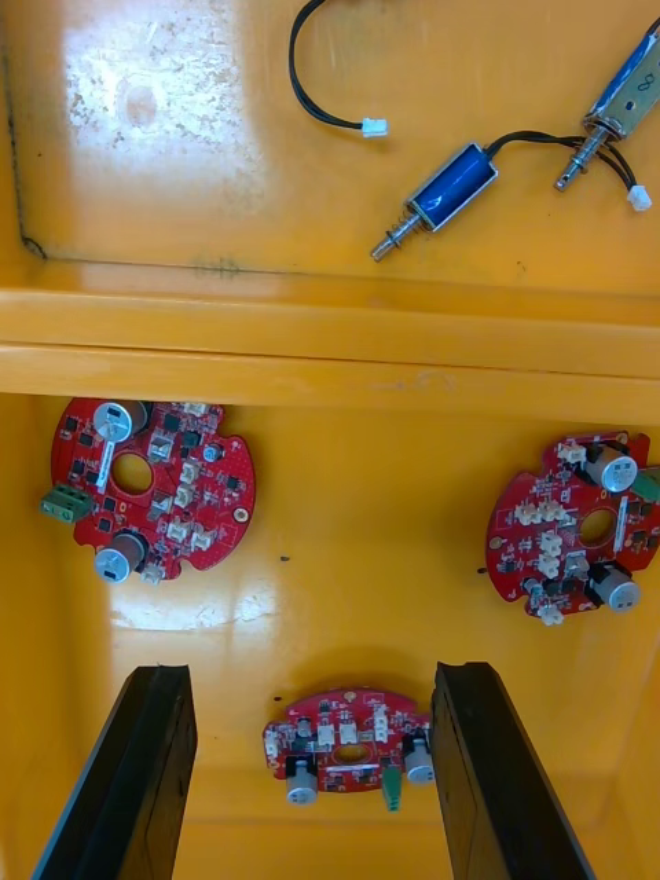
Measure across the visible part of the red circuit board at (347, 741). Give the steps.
Real size ≈ 7.1 cm
Opposite edges: (264, 741), (402, 741)
Apparent size = 402 - 264 = 138 px
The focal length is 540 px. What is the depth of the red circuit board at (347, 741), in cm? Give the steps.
Depth = focal length · real size / apparent size = 540 · 7.1 / 138 = 27.8 cm
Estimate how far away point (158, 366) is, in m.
0.158
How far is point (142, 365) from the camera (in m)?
0.157
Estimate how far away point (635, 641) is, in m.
0.274
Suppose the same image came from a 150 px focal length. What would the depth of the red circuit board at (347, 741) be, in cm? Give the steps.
Depth = focal length · real size / apparent size = 150 · 7.1 / 138 = 7.7 cm
